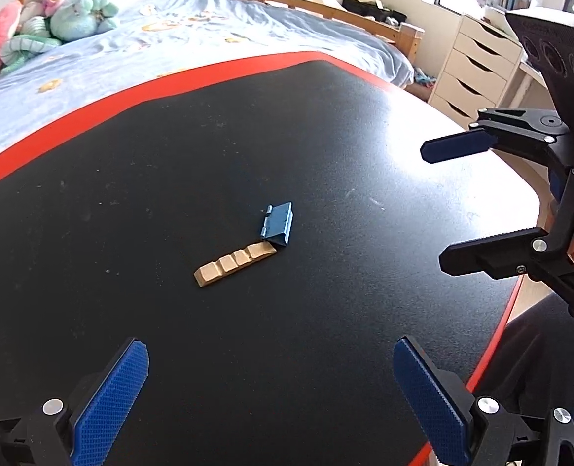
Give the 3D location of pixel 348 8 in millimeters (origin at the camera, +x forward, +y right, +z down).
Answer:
(1614, 436, -1533)

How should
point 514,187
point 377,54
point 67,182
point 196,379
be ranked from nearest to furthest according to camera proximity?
point 196,379 → point 67,182 → point 514,187 → point 377,54

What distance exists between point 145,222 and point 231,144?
0.122m

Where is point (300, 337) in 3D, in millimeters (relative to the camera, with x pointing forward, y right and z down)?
(183, 9, 65)

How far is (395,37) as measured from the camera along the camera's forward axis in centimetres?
81.5

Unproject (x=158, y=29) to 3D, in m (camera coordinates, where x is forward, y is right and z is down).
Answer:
(0.813, -0.430, -0.723)

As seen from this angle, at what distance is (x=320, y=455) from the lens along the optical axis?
0.449 feet

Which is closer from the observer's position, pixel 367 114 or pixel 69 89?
pixel 367 114

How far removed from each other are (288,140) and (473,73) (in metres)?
1.410

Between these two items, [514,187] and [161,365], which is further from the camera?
[514,187]

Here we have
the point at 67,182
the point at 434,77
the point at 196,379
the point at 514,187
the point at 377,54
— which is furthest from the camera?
the point at 434,77

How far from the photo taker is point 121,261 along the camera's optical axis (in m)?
0.196

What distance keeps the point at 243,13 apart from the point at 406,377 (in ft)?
4.425

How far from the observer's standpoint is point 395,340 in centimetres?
18.9

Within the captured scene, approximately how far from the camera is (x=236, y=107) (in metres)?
0.347

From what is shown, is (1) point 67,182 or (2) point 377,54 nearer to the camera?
(1) point 67,182

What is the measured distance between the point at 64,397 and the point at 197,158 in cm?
23.1

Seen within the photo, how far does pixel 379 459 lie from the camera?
137mm

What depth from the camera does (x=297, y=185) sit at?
0.269m

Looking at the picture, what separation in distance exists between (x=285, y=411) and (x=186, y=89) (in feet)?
1.294

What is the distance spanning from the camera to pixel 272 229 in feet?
0.730

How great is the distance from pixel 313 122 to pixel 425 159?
0.571 feet

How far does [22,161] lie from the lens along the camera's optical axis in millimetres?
252
